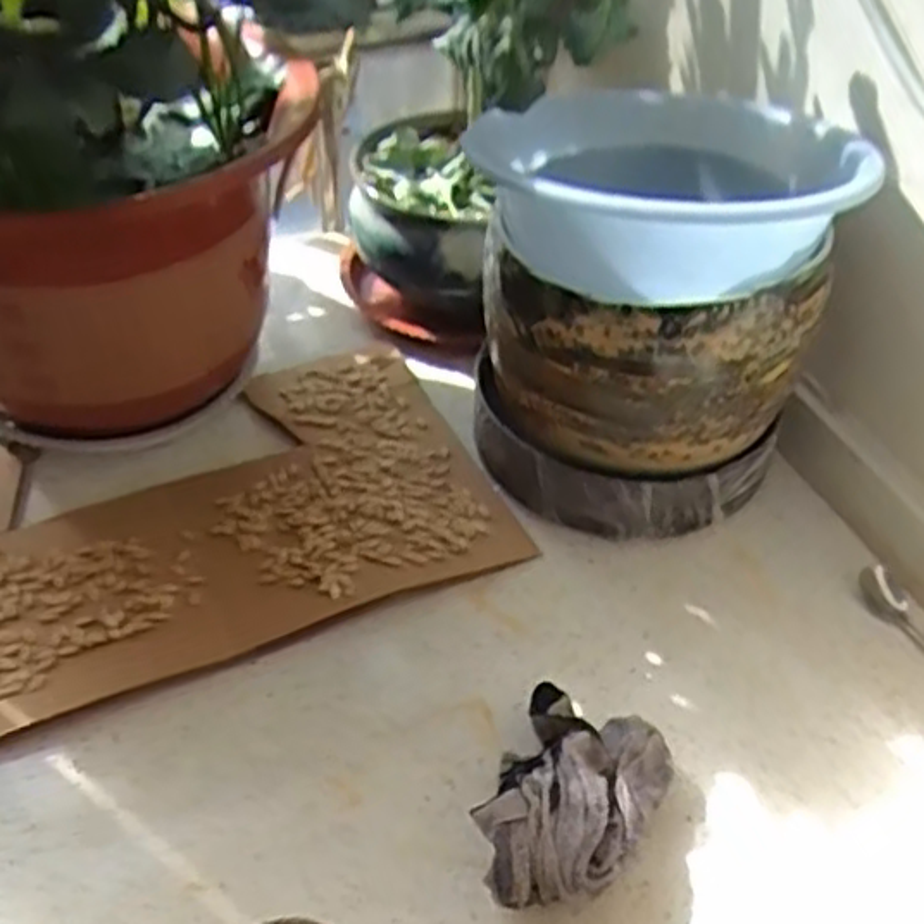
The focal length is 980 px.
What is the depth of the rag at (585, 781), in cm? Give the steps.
Endpoints: (613, 717), (515, 909)
True size ~ 10.6 cm
Size in pixels = sqrt((613 - 515)**2 + (909 - 717)**2) = 216 px
Depth = focal length * true size / size in pixels = 980 * 10.6 / 216 = 48.1 cm
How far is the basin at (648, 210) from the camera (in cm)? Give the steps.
Endpoints: (469, 160), (884, 160)
True size ~ 25.4 cm
Size in pixels = 884 - 469 = 415 px
Depth = focal length * true size / size in pixels = 980 * 25.4 / 415 = 60.0 cm
